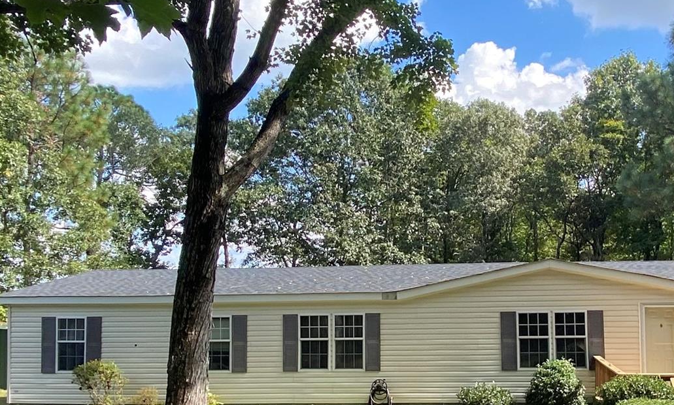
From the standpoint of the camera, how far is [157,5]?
6.06ft

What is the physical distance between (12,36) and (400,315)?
8.39 m

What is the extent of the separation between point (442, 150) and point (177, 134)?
38.7ft

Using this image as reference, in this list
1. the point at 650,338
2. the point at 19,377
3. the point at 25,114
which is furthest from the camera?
the point at 25,114

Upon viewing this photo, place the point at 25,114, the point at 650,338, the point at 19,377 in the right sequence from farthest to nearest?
the point at 25,114
the point at 19,377
the point at 650,338

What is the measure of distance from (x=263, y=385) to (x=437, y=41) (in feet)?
26.3

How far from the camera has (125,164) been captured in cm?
3660

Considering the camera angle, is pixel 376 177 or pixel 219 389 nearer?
pixel 219 389

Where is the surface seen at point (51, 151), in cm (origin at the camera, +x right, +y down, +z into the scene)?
(-982, -185, 2626)

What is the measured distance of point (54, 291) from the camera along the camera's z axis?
15.8 metres

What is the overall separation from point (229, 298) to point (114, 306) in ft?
8.01

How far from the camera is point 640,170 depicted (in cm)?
2159

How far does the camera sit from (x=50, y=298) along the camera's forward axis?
1524 centimetres

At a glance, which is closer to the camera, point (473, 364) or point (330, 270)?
point (473, 364)

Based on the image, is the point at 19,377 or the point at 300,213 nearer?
the point at 19,377

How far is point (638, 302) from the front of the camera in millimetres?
12540

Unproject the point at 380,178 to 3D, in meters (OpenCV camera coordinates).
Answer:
(1.70, -0.92, 26.67)

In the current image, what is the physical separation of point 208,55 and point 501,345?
757cm

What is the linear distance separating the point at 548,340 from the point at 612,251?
56.7 feet

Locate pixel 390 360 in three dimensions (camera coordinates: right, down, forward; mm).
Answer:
(1086, 3076, 13787)

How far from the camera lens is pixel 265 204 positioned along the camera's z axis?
27.0 metres

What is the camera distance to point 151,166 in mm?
32454

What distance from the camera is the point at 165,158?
3067 centimetres
